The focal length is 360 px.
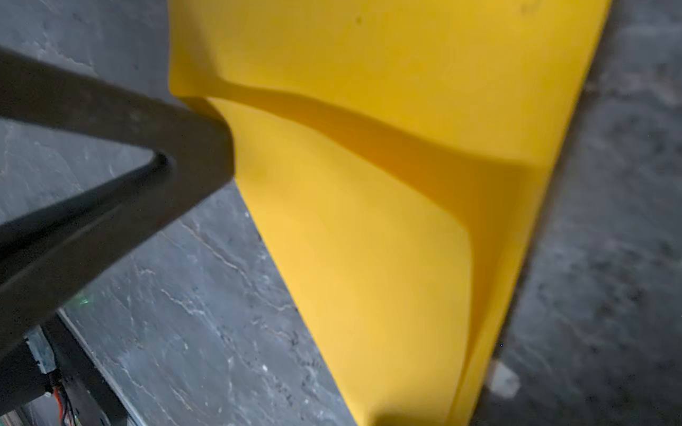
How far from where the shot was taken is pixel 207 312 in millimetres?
134

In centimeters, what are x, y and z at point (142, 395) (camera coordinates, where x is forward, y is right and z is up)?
(20.7, -11.1, -9.8)

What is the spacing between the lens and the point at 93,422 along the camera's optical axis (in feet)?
0.83

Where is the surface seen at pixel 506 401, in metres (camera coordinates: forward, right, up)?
(0.066, 0.033, -0.036)

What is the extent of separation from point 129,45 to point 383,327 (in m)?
0.11

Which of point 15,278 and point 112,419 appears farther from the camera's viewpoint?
point 112,419

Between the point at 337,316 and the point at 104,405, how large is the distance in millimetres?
230

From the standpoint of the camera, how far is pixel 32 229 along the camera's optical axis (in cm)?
8.7

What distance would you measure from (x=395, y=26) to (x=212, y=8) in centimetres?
5.0

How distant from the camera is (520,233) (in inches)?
2.23

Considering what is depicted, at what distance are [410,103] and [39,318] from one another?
0.273ft

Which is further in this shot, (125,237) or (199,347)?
(199,347)

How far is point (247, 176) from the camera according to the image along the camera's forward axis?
0.324 ft

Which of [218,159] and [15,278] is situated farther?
[218,159]

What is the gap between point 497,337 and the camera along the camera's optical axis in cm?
6.4

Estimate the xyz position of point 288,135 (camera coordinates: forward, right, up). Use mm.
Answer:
(84, -11, 16)

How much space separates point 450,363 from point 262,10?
3.15 inches

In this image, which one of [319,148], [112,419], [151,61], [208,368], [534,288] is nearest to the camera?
[534,288]

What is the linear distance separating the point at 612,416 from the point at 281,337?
85 mm

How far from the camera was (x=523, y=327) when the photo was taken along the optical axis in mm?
61

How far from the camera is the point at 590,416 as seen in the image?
0.06m

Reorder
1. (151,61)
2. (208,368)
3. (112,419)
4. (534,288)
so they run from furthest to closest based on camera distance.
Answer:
(112,419) > (208,368) > (151,61) > (534,288)

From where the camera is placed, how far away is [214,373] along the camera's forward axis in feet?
0.47
